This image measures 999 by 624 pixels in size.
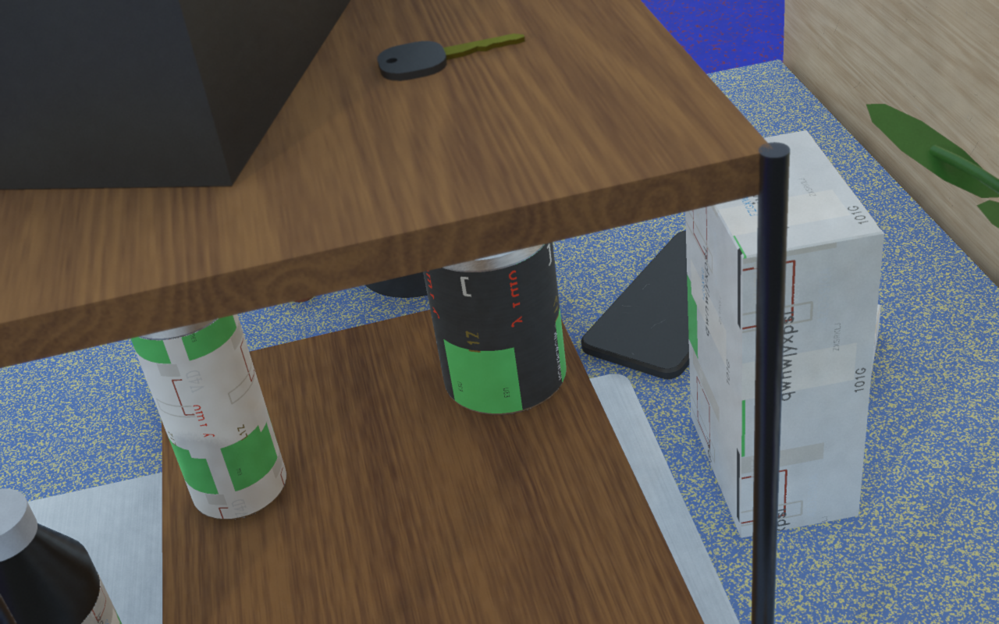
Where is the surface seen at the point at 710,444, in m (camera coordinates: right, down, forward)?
(0.115, 0.072, 0.654)

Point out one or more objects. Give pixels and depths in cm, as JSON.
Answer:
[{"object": "key", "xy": [432, 56], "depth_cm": 40.9}]

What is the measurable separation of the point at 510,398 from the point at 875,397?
211mm

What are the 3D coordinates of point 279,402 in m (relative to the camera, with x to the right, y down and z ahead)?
(-0.134, 0.055, 0.730)

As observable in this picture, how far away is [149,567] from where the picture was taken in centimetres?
65.2

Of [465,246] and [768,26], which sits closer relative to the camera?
[465,246]

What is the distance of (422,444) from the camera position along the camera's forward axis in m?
0.685

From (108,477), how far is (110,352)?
12.8cm

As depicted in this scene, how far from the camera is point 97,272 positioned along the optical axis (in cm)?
32.9

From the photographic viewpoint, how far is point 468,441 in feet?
2.241

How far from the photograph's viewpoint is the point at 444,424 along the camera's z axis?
2.285ft

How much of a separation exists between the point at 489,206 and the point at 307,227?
51mm

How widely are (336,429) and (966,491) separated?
350 millimetres

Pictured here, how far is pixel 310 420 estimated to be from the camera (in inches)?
28.10

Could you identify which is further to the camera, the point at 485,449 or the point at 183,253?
the point at 485,449

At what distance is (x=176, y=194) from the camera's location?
35.9 cm

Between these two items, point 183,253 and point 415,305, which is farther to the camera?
point 415,305

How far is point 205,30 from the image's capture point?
0.339 m
